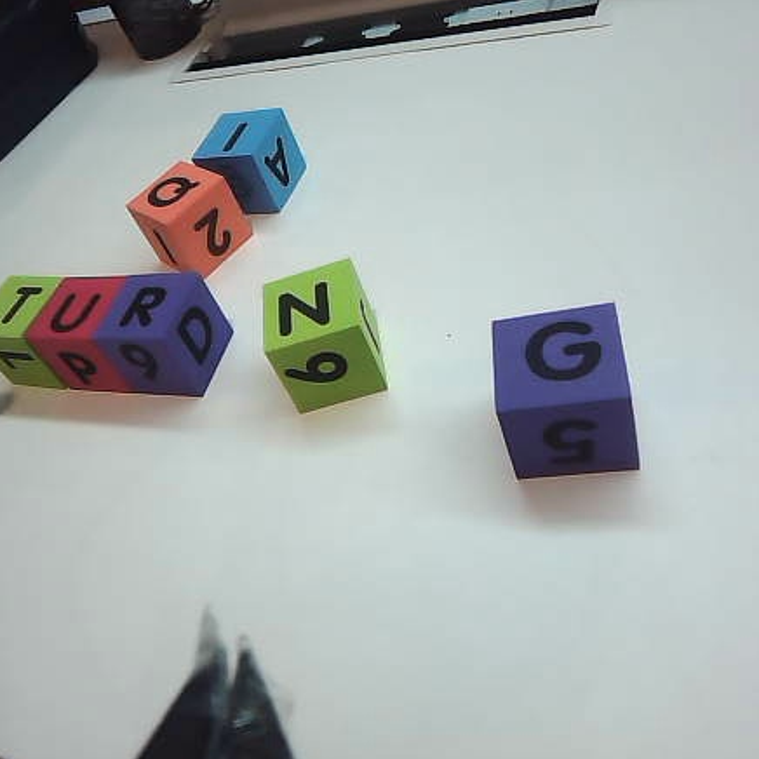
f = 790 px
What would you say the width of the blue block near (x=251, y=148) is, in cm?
Best guess: 7.2 centimetres.
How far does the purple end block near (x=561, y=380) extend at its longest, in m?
I'd guess 0.069 metres.
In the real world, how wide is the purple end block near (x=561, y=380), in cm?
Roughly 4.9 centimetres.
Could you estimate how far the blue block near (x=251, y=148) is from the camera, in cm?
The depth is 51.9 centimetres.
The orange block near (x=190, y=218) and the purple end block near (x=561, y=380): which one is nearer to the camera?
Should be the purple end block.
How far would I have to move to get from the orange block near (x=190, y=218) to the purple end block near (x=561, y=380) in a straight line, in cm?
Somewhere around 27.5 centimetres.
